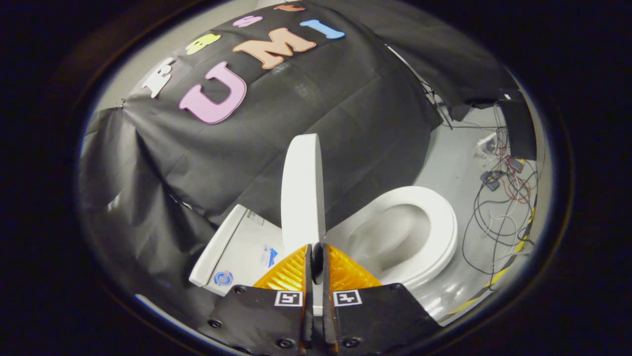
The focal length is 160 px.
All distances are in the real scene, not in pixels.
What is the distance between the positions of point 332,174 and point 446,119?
1.044 meters

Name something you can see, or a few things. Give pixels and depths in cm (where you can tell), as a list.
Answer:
- white toilet lid [302,190]
- open bowl [390,237]: 42.5 cm
- white tank [237,251]: 31.8 cm
- grey floor [454,168]: 66.6 cm
- white seat ring [442,222]

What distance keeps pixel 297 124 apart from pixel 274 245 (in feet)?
1.742

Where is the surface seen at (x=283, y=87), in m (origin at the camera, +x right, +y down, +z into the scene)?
(-0.160, -0.478, 0.568)

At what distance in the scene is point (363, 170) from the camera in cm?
73.3

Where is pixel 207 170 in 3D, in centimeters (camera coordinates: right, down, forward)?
(-49.3, -7.1, 58.5)

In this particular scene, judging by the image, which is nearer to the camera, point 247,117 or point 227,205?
point 247,117

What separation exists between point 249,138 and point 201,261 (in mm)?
549

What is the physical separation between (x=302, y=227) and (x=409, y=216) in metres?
0.355

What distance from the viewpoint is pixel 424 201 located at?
1.047ft

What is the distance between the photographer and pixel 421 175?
83.8cm

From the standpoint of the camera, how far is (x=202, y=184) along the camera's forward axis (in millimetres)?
586

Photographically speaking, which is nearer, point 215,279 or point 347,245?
point 215,279

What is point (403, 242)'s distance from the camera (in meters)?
0.398

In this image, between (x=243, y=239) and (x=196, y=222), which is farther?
(x=196, y=222)

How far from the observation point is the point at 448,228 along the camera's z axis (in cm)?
22.9

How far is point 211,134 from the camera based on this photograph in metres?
0.556

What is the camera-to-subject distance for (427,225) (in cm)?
29.9
